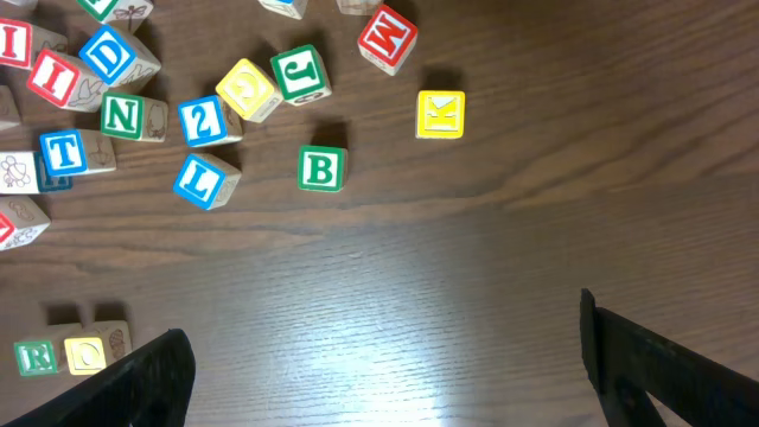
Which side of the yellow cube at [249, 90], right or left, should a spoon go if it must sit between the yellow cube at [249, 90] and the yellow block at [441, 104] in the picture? Right
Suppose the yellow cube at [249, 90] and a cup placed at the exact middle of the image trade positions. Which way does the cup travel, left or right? Left
